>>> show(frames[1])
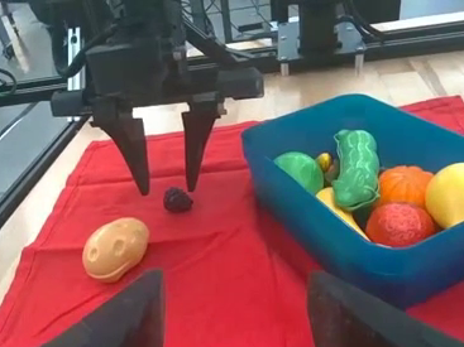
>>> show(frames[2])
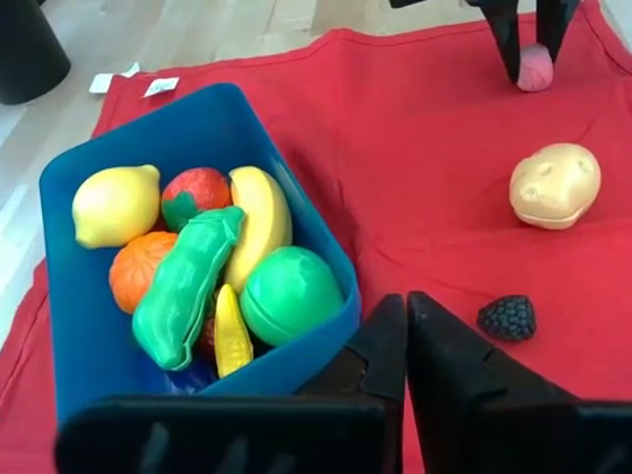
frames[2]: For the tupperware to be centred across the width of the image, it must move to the right.
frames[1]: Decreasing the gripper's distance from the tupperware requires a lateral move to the right.
